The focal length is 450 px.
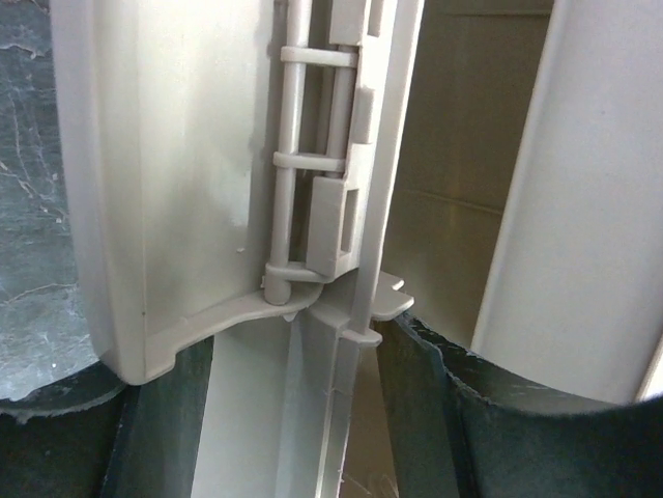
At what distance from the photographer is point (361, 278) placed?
10.4 cm

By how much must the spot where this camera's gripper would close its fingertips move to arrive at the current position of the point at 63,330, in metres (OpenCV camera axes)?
(-0.085, 0.010, 0.007)

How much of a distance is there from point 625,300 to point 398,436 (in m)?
0.078

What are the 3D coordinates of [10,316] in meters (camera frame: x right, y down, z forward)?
(-0.104, 0.022, 0.138)

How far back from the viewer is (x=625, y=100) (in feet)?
0.427

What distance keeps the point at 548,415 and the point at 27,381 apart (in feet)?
0.542

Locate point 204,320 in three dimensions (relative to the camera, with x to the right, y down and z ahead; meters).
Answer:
(-0.026, 0.015, 0.090)

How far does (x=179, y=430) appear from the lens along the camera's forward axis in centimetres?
9.8

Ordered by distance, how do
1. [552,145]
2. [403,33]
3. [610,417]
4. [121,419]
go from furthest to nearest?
[552,145], [403,33], [121,419], [610,417]

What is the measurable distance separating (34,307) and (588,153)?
0.182 m

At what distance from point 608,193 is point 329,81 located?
0.307 feet

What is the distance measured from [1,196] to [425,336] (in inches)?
4.99

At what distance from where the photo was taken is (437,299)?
168mm

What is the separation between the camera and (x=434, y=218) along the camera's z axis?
0.164 metres

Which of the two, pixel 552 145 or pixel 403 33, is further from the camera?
pixel 552 145

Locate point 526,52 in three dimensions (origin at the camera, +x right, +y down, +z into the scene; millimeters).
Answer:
(60, -60, 141)

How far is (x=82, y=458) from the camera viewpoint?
0.055 metres

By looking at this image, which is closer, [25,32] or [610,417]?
[610,417]

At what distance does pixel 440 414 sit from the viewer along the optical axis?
0.082 meters

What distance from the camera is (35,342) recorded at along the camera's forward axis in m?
0.147

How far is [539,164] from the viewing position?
14.1 cm

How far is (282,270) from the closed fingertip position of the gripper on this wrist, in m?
0.052

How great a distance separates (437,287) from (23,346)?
5.75 inches

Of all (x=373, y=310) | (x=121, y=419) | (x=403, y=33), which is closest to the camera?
(x=121, y=419)

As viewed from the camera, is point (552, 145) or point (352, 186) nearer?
point (352, 186)

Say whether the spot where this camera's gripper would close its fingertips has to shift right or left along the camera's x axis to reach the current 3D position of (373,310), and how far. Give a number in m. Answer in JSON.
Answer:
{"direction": "right", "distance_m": 0.023}
